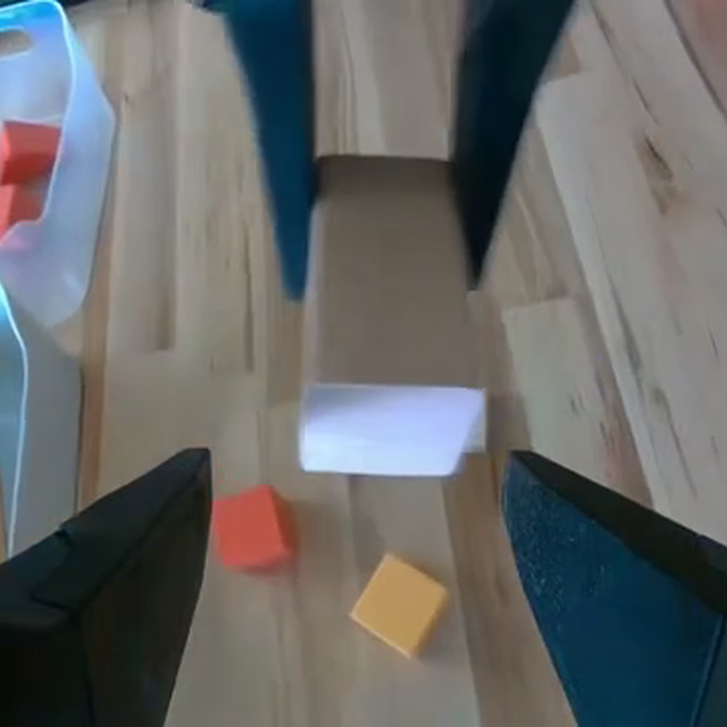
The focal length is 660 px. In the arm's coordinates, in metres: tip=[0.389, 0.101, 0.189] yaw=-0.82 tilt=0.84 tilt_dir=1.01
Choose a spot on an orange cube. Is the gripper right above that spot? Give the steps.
Orange cube: at (253, 528)
Where the gripper would land: (460, 610)
Error right in the image: about -0.085 m
Error up in the image: about 0.034 m
Image right, in the arm's axes = (cos(yaw), sin(yaw)) = (cos(-0.82), sin(-0.82)) = (0.682, -0.731)
Image up, in the arm's axes = (-sin(yaw), cos(yaw)) = (0.731, 0.682)
Move = error right * image right + error up * image up = -0.085 * (0.682, -0.731) + 0.034 * (0.731, 0.682) = (-0.033, 0.085) m
New position = tip + move = (0.389, 0.101) + (-0.033, 0.085) = (0.356, 0.186) m
Length of the move = sqrt((-0.033)^2 + 0.085^2) = 0.091 m
Lined up (within 0.02 m)? 0.091 >= 0.02, so no
